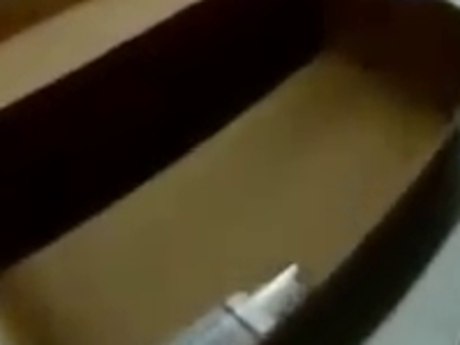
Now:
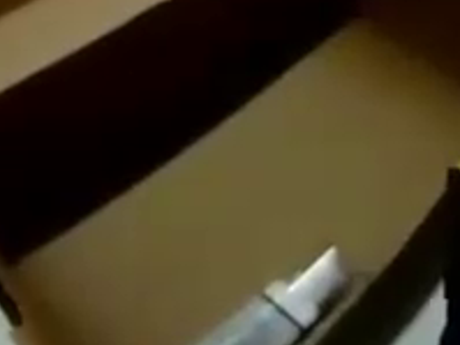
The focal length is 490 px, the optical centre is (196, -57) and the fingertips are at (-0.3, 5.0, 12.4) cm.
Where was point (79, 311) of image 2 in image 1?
[60, 315]
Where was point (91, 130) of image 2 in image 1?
[74, 151]
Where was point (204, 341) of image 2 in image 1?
out of view
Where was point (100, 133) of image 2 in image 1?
[82, 153]
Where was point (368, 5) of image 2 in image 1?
[337, 37]
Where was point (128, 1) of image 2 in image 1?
[110, 32]
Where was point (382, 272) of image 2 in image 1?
[324, 290]
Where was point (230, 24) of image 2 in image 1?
[203, 54]
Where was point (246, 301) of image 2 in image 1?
[210, 310]
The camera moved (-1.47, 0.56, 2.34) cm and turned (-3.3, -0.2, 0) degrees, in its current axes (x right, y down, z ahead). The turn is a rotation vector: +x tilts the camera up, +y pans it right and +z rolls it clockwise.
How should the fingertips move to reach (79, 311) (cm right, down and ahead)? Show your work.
Match in image 1: (60, 315)
Lens distortion: too large to triangulate
Depth by eye: about 18.3 cm
Right of the camera: about -5.7 cm
Down from the camera: about 17.7 cm
Offset = (right, down, depth) - fingertips = (-5.7, 17.7, 18.3) - (-0.3, 5.0, 12.4) = (-5.4, 12.7, 5.9) cm
Between the fingers? no
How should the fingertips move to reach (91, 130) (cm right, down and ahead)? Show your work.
Match in image 1: (74, 151)
Lens distortion: too large to triangulate
Depth by eye: about 23.1 cm
Right of the camera: about -5.3 cm
Down from the camera: about 9.4 cm
Offset = (right, down, depth) - fingertips = (-5.3, 9.4, 23.1) - (-0.3, 5.0, 12.4) = (-5.0, 4.4, 10.7) cm
Between the fingers? no
